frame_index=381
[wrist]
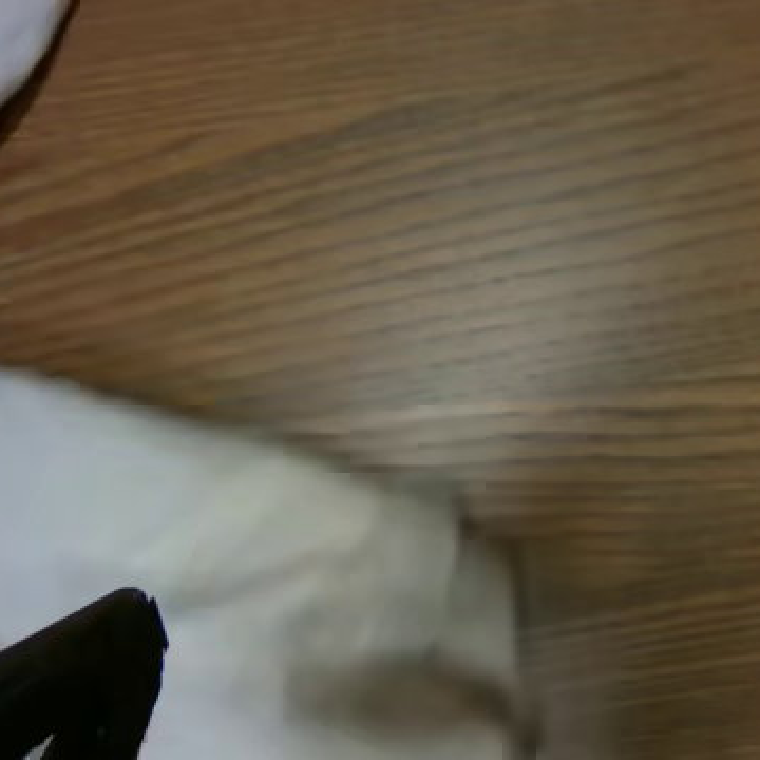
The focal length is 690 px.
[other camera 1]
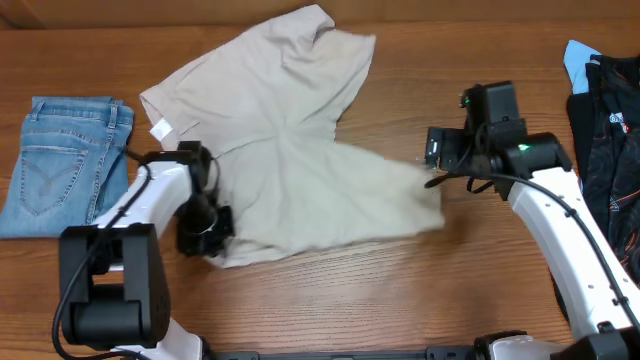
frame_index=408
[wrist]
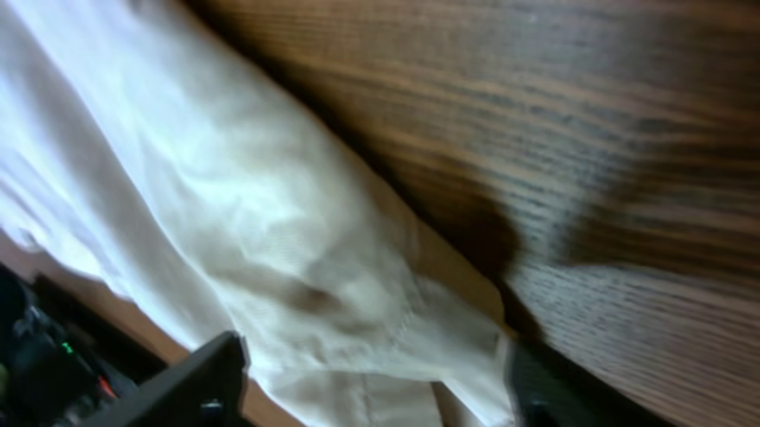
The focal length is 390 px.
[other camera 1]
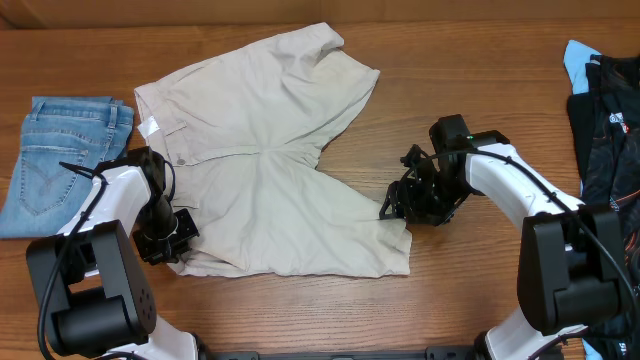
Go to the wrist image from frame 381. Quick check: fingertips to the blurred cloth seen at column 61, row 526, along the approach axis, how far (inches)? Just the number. 5.7
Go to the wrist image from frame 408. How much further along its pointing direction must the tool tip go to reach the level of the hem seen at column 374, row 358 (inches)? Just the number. 0.6
